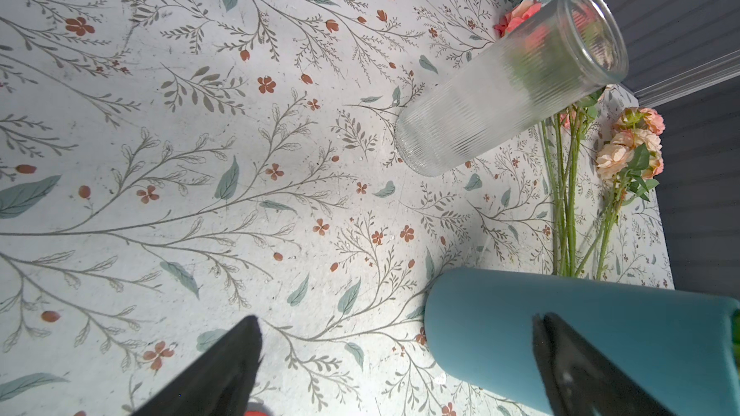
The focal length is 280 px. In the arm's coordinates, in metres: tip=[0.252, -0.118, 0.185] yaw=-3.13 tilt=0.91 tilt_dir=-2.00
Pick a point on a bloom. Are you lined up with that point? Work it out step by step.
Bloom: at (160, 352)
Going straight down, the gripper lands at: (297, 296)
Error right in the image ≈ -0.085 m
Error up in the image ≈ -0.030 m
Image right, in the arm's axes = (cos(yaw), sin(yaw)) = (cos(-3.13), sin(-3.13)) = (-1.000, -0.012)
Image up, in the arm's axes = (-sin(yaw), cos(yaw)) = (0.012, -1.000)
Move = error right × image right + error up × image up = -0.085 × (-1.000, -0.012) + (-0.030) × (0.012, -1.000) = (0.085, 0.031) m
New position = tip + move = (0.252, -0.118) + (0.085, 0.031) = (0.337, -0.087) m
Length of the move = √(0.085² + 0.031²) = 0.090 m
Lined up (within 0.02 m)? 0.090 ≥ 0.02, so no
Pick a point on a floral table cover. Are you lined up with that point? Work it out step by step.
Floral table cover: at (216, 57)
Going straight down, the gripper lands at: (297, 296)
Error right in the image ≈ -0.090 m
Error up in the image ≈ 0.187 m
Image right, in the arm's axes = (cos(yaw), sin(yaw)) = (cos(-3.13), sin(-3.13)) = (-1.000, -0.012)
Image up, in the arm's axes = (-sin(yaw), cos(yaw)) = (0.012, -1.000)
Move = error right × image right + error up × image up = -0.090 × (-1.000, -0.012) + 0.187 × (0.012, -1.000) = (0.092, -0.186) m
New position = tip + move = (0.252, -0.118) + (0.092, -0.186) = (0.344, -0.304) m
Length of the move = √(0.092² + (-0.186)²) = 0.208 m
Lined up (within 0.02 m)? 0.208 ≥ 0.02, so no
